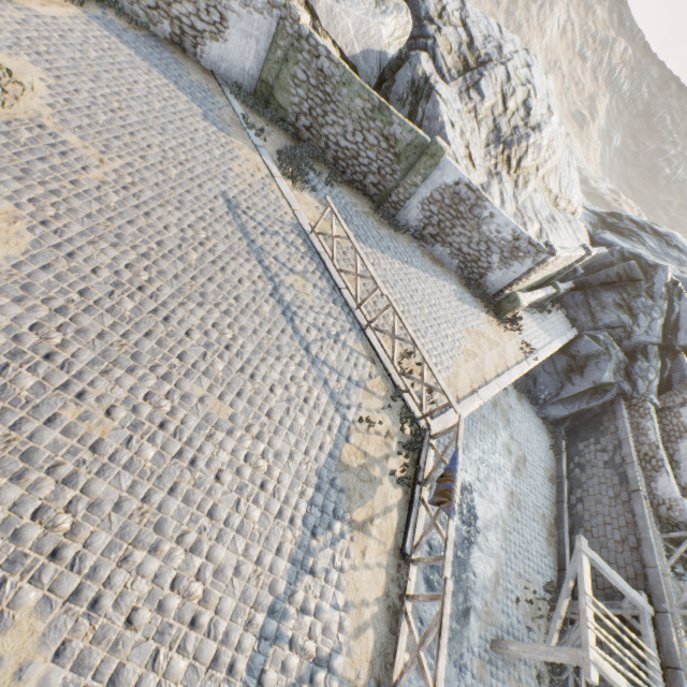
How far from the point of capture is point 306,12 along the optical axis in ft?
37.1

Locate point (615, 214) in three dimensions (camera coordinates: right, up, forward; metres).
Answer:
(22.19, 10.55, 28.02)

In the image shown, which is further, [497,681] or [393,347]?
[497,681]

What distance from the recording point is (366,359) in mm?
9227

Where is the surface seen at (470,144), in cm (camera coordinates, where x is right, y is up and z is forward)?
(572, 896, 1545)

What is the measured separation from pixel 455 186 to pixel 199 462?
12461 mm

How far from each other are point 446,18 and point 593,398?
20.9m

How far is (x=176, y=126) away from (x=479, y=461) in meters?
16.2

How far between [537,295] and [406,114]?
33.3ft

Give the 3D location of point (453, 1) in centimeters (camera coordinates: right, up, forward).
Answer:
(571, 1773, 1781)

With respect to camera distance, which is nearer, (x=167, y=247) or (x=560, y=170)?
(x=167, y=247)

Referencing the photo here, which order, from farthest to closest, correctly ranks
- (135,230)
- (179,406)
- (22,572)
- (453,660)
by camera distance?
(453,660), (135,230), (179,406), (22,572)

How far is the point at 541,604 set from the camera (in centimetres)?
1246

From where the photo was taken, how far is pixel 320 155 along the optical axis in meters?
13.4

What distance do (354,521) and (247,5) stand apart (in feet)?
50.6

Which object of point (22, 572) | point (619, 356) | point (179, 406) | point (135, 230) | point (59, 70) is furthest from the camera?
point (619, 356)

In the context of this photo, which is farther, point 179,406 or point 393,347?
point 393,347

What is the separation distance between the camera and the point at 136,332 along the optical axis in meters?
6.30

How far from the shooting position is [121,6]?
1129cm

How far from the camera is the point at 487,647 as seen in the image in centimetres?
1048

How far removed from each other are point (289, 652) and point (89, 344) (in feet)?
19.0

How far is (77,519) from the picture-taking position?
461 centimetres

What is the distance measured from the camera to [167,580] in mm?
4781
